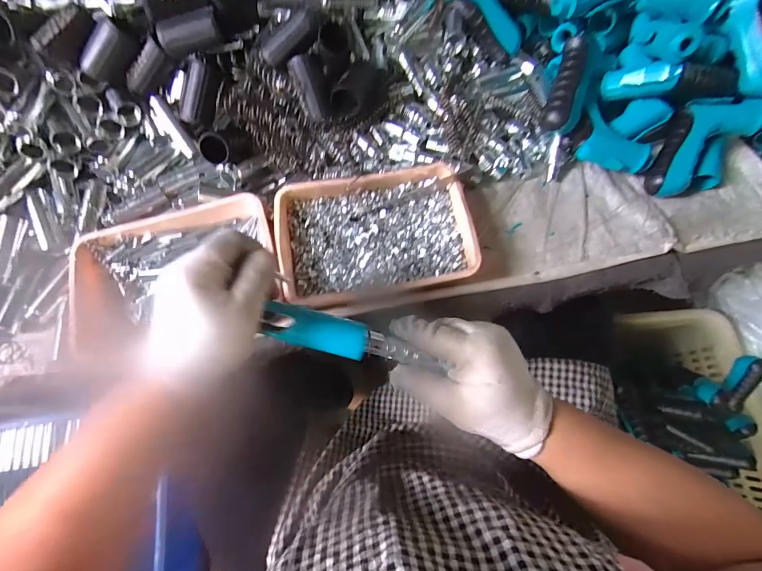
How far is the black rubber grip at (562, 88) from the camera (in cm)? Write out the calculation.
Opposite edges: (581, 33), (551, 131)
Physical span ~ 11.6 cm
Span in pixels = sqrt((581 - 551)**2 + (131 - 33)**2) = 102 px
Focal length ~ 370 px
Distance from the camera = focal length * physical span / span in pixels = 370 * 11.6 / 102 = 42.1 cm
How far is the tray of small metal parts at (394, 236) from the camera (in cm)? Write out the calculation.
Opposite edges: (275, 251), (472, 218)
Physical span ~ 21.7 cm
Span in pixels = sqrt((472 - 275)**2 + (251 - 218)**2) = 200 px
Distance from the camera = focal length * physical span / span in pixels = 370 * 21.7 / 200 = 40.1 cm
